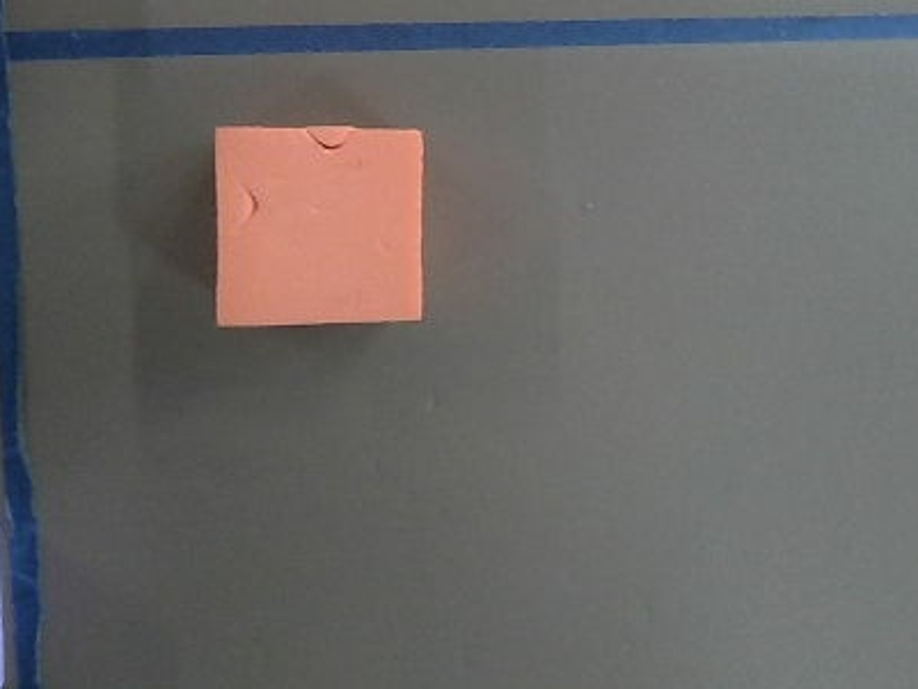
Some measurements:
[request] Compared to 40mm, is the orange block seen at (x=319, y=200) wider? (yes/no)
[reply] yes
